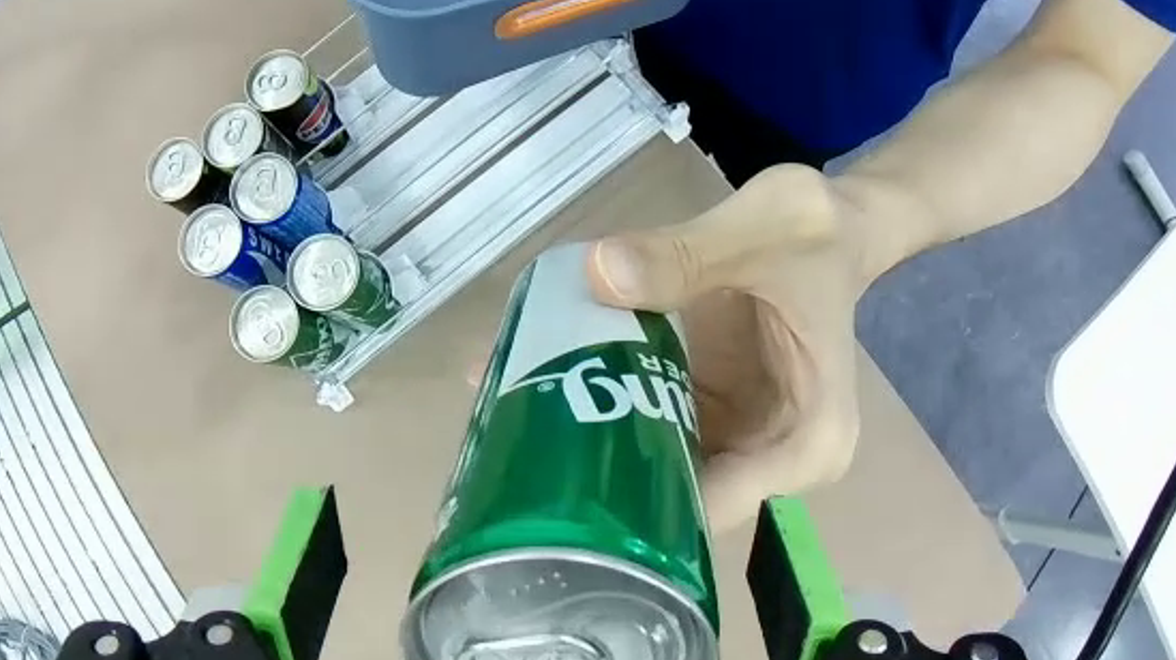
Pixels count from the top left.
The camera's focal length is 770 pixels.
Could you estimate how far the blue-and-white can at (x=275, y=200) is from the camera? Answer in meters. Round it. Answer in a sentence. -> Seen from the camera, the blue-and-white can at (x=275, y=200) lies at a depth of 0.51 m.
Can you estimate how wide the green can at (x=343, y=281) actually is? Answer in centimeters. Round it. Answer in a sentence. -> The green can at (x=343, y=281) is roughly 5 cm across.
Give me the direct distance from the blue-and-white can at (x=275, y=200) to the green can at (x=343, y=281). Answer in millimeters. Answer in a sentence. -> The segment joining the blue-and-white can at (x=275, y=200) and the green can at (x=343, y=281) has a length of 79 mm.
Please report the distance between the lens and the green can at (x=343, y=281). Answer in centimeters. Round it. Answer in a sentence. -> From where the picture was taken, the green can at (x=343, y=281) is about 50 cm away.
